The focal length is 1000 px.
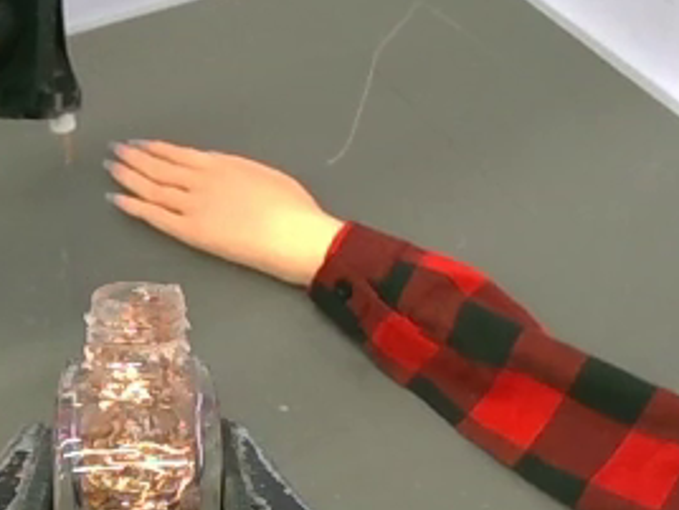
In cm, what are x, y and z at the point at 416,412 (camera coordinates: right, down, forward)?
(4.4, 9.2, 59.2)

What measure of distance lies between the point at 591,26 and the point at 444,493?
504mm

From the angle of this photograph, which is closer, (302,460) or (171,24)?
(302,460)

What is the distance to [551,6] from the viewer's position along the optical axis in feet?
3.064

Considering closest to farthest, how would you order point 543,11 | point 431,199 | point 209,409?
point 209,409 < point 431,199 < point 543,11

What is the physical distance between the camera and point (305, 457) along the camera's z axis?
21.97 inches

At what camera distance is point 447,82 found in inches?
32.41

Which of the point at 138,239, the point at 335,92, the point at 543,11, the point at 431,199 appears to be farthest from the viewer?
the point at 543,11

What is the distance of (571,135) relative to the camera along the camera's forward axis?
79.3 cm

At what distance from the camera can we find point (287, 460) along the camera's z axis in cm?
55.5

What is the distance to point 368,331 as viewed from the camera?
602 millimetres

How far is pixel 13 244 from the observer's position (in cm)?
64.2

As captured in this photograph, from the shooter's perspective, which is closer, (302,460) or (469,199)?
(302,460)

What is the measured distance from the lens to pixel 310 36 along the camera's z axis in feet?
2.784

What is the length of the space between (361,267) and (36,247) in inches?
8.53

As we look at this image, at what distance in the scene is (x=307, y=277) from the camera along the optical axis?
0.622 meters

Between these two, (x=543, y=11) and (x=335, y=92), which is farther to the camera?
(x=543, y=11)

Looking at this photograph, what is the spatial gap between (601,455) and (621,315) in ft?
0.443

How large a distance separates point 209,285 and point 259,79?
22.6cm

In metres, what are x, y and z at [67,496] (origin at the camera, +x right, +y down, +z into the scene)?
(-0.032, 0.028, 0.111)

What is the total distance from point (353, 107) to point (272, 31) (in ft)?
0.383

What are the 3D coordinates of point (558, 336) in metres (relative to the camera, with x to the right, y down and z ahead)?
(0.134, 0.052, 0.648)

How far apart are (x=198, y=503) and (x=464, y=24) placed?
812 mm
